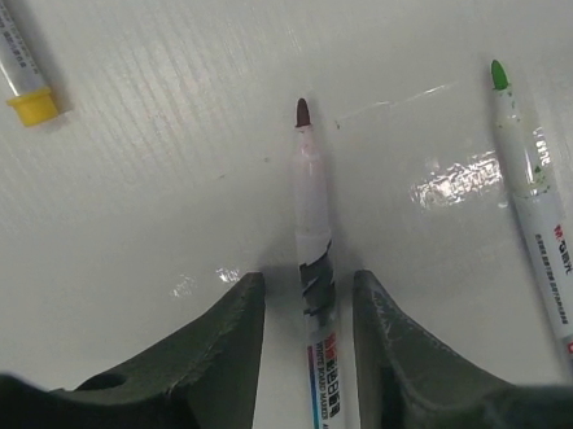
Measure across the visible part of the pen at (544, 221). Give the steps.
Physical size ≈ 1.0 cm
Edges: (522, 229), (560, 217)
Size in pixels = √((560 − 522)² + (229 − 217)²) = 40 px
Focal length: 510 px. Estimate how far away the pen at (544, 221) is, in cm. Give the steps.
Depth = focal length × physical size / size in pixels = 510 × 1.0 / 40 = 12.8 cm
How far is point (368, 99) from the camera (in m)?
0.130
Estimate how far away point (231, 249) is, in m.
0.146
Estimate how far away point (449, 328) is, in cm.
15.4
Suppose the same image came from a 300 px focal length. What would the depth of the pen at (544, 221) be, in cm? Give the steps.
Depth = focal length × physical size / size in pixels = 300 × 1.0 / 40 = 7.5 cm
